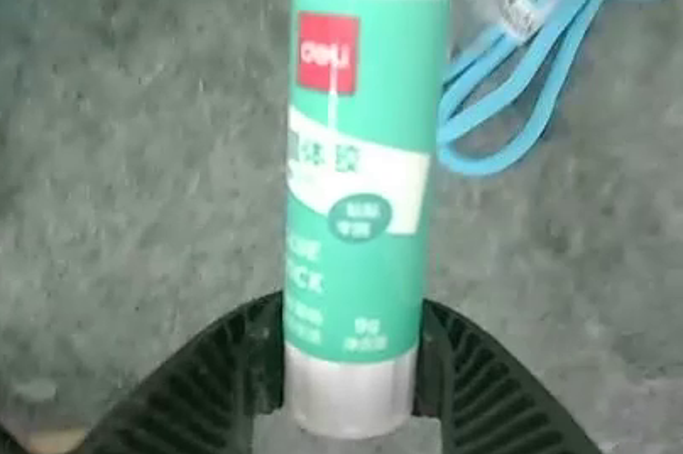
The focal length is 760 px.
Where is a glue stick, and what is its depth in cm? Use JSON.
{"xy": [357, 98], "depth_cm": 10.2}
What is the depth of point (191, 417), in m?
0.098
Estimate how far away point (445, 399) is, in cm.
11.0
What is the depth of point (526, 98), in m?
0.246
